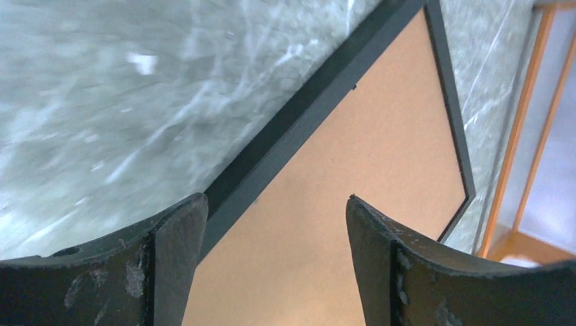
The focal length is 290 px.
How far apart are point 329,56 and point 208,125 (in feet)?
0.355

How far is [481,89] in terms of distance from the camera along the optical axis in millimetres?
397

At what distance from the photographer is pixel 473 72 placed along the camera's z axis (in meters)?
0.368

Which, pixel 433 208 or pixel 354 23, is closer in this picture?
pixel 354 23

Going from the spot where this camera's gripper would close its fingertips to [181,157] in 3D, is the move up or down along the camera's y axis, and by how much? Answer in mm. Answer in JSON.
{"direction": "up", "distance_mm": 22}

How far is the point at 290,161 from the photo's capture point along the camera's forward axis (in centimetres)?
21.7

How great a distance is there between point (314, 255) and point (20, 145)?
8.60 inches

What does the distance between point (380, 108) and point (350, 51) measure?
0.204 ft

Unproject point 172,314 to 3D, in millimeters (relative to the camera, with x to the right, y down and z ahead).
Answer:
(-41, 54, 105)

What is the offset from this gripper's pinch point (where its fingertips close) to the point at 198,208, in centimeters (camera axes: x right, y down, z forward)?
(-3.4, 0.2, -1.7)

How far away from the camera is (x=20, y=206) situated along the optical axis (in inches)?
5.65

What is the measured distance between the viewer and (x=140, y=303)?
82mm

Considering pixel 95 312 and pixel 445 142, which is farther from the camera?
pixel 445 142

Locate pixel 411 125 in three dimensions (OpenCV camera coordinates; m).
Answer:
(0.127, -0.040, 0.297)

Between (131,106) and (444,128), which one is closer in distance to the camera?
(131,106)

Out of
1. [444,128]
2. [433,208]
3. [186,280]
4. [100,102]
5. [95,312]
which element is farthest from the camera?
[433,208]

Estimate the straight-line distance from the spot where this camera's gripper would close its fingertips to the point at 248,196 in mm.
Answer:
52

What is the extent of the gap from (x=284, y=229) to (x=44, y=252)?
15.1cm

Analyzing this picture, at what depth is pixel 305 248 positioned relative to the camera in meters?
0.257

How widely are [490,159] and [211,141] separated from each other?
0.501m

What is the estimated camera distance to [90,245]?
82mm

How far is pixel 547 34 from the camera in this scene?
16.55 inches

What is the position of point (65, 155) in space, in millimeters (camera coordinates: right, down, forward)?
(-113, -5, 148)

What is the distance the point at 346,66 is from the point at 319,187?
98 millimetres

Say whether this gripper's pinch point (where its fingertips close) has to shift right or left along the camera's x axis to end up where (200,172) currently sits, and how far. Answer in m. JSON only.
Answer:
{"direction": "left", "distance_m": 0.052}

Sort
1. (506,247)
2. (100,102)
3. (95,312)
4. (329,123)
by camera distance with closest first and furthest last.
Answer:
(95,312) → (100,102) → (329,123) → (506,247)

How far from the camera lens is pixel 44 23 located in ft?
0.421
